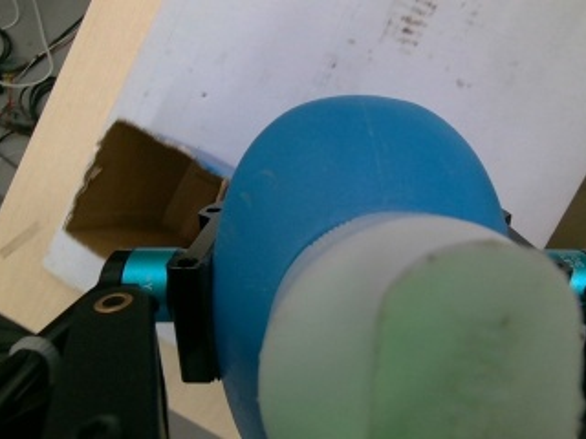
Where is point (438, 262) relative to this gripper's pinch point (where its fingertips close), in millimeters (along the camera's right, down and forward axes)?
(3, -2, -61)

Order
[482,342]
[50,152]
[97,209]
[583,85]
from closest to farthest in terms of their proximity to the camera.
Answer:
[482,342]
[97,209]
[583,85]
[50,152]

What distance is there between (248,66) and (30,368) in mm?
424

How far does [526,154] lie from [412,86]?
0.142 meters

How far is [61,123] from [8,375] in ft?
1.685

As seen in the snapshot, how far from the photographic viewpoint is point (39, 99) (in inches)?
49.05

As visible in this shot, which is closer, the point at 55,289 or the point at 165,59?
the point at 165,59

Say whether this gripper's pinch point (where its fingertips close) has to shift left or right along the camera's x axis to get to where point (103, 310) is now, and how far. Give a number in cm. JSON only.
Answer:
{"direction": "left", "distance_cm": 5.1}

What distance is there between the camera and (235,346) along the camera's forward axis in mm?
85

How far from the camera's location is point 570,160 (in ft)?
1.328

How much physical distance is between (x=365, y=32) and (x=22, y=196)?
0.461 metres

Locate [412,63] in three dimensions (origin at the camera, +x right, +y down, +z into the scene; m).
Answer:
(0.130, -0.170, 0.423)

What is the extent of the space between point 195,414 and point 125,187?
11.33 inches

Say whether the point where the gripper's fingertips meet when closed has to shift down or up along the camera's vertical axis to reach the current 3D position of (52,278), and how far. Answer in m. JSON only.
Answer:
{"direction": "down", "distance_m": 0.067}

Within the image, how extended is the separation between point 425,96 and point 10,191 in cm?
51.9

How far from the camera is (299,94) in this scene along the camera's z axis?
44.2cm

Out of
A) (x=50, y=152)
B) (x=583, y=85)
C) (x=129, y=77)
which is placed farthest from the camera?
(x=50, y=152)

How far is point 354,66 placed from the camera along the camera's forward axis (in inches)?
17.00

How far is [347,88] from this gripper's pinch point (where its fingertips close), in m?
0.358

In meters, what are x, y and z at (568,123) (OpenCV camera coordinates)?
(0.292, -0.102, 0.403)

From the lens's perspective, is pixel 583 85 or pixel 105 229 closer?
pixel 105 229

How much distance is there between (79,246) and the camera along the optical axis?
1.626 feet

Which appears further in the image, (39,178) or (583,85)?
(39,178)

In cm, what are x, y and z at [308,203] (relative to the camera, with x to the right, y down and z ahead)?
(0.3, -0.3, 8.1)

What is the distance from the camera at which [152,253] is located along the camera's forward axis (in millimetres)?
99

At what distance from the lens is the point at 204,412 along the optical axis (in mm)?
478

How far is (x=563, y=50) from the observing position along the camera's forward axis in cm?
40.0
